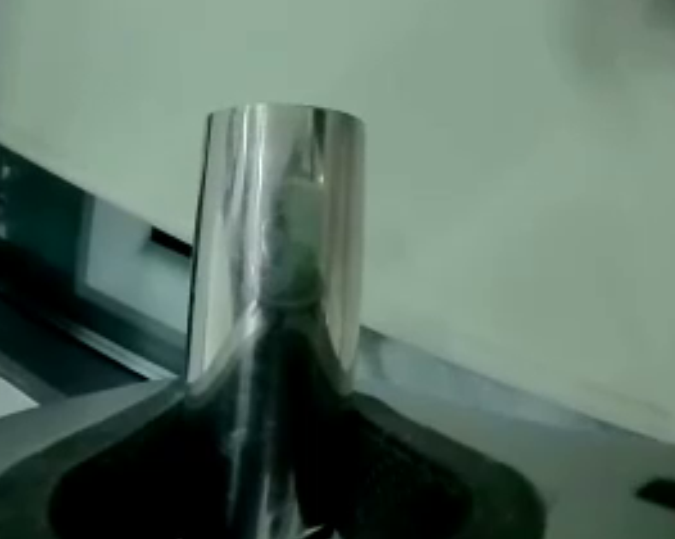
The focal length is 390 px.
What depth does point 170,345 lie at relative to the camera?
485 millimetres

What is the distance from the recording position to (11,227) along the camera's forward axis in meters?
0.440

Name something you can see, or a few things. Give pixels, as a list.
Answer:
- shiny metal wand (281,232)

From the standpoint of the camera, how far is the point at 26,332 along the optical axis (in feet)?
1.289

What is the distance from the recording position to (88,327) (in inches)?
17.53

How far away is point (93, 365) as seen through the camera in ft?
1.337

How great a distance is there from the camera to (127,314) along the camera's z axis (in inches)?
19.45
